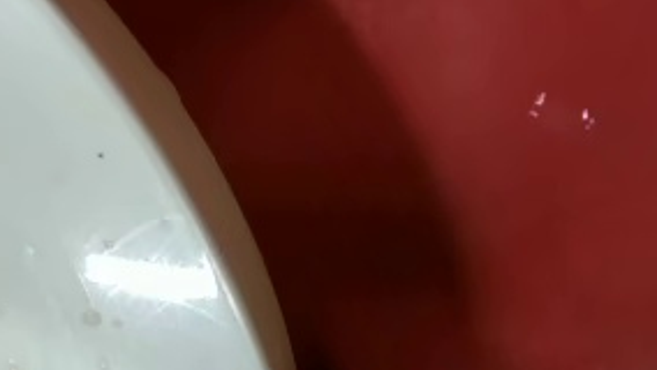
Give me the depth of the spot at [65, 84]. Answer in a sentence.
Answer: The spot at [65, 84] lies at roughly 9.2 cm from the camera.
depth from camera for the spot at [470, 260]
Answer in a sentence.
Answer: From where the picture was taken, the spot at [470, 260] is about 8.8 cm away.
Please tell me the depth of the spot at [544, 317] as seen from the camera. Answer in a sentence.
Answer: In camera coordinates, the spot at [544, 317] has a depth of 8.9 cm.
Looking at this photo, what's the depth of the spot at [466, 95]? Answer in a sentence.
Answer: The distance between the lens and the spot at [466, 95] is 8.1 cm.
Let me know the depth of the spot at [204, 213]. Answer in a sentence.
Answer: The distance between the lens and the spot at [204, 213] is 9.1 cm.
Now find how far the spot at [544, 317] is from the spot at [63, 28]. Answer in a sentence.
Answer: The spot at [544, 317] lies at a distance from the spot at [63, 28] of about 6.6 cm.
